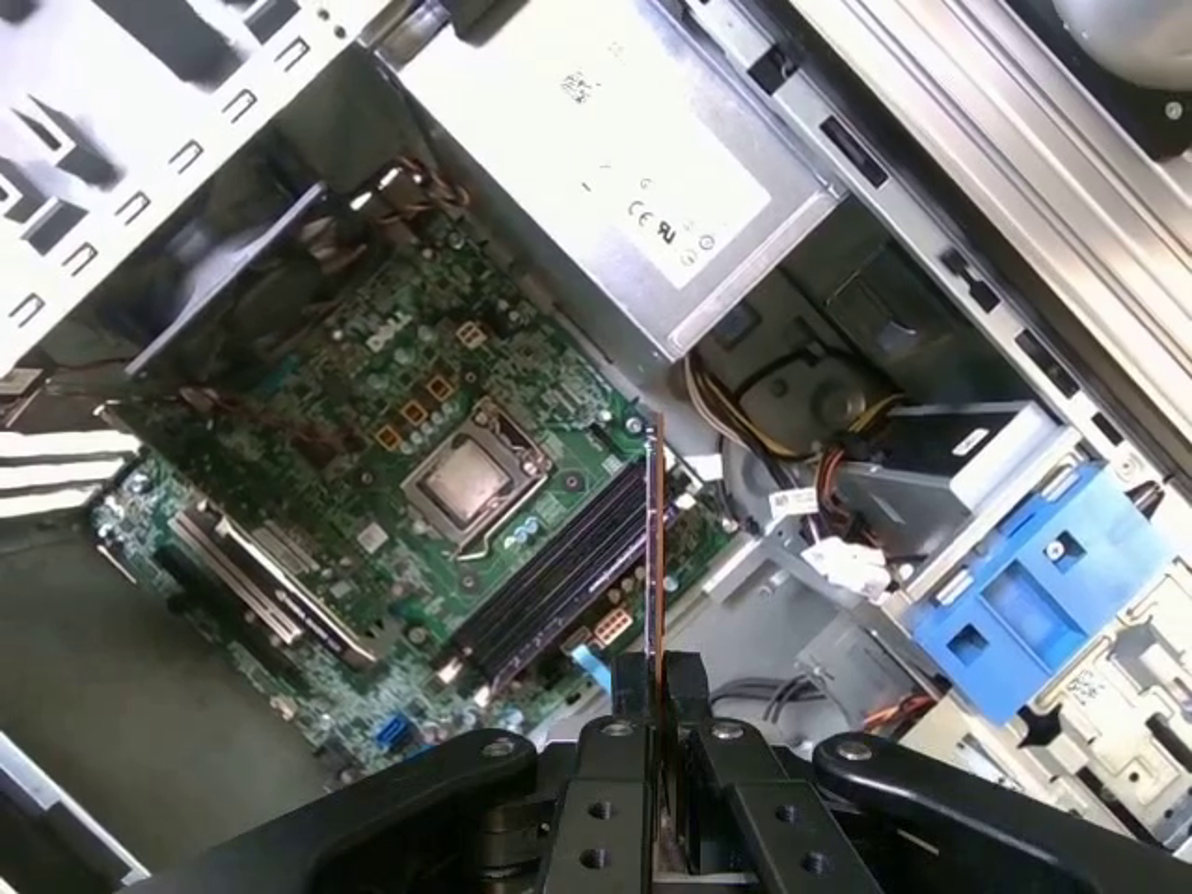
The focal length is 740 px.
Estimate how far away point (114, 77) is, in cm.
37.3
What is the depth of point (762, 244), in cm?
23.9
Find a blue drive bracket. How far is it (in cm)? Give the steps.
Position in the image: (1073, 554)
Endpoints: (948, 677), (1130, 499)
Apparent size = sqrt((1130 - 948)^2 + (677 - 499)^2) = 255 px
Actual size ≈ 8.2 cm
Distance from the camera = focal length * actual size / apparent size = 740 * 8.2 / 255 = 23.8 cm
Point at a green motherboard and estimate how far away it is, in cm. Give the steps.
Position in the image: (436, 429)
Endpoints: (234, 661), (570, 339)
Apparent size = sqrt((570 - 234)^2 + (661 - 339)^2) = 465 px
Actual size ≈ 24.3 cm
Distance from the camera = focal length * actual size / apparent size = 740 * 24.3 / 465 = 38.7 cm
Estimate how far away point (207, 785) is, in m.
0.312
